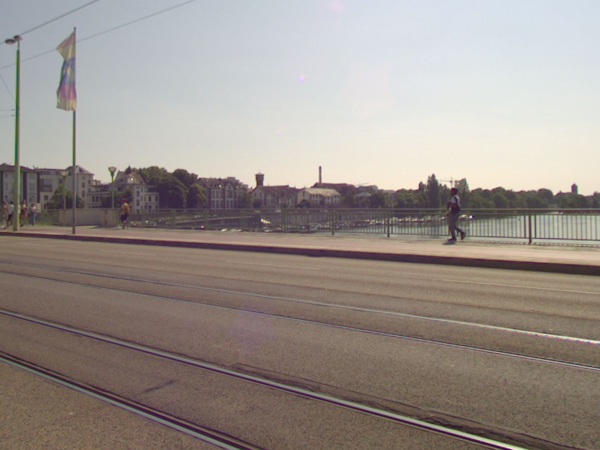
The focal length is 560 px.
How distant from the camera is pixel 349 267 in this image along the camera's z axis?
13996mm

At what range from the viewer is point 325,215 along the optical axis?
23.2 metres

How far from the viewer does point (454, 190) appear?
19.3 metres

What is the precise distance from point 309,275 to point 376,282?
1.68 metres

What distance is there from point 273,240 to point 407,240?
4.95 m

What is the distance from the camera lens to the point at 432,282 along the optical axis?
1097 cm

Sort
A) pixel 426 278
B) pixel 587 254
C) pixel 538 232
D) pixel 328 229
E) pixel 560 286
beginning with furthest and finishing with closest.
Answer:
pixel 328 229
pixel 538 232
pixel 587 254
pixel 426 278
pixel 560 286

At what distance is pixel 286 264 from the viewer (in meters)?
14.6

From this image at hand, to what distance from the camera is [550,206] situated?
1815cm

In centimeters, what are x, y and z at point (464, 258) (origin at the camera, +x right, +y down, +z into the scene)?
(408, 79, 1462)

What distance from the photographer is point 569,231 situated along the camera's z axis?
59.6 ft

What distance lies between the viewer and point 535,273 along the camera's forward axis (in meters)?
13.2

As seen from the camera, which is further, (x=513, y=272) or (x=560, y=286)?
(x=513, y=272)

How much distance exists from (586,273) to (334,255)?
6497 mm

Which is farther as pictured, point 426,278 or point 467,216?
point 467,216

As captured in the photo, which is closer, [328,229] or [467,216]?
[467,216]

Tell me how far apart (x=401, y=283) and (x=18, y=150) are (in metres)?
26.5

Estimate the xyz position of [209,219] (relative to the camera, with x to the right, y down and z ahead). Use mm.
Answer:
(-4486, -235, 27313)

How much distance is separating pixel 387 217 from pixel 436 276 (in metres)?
9.45

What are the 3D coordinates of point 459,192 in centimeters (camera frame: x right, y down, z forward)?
(527, -108, 1930)

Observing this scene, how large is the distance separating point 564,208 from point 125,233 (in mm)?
19851

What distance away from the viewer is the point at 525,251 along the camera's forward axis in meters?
15.8

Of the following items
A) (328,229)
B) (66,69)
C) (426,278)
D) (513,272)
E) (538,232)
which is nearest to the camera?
(426,278)
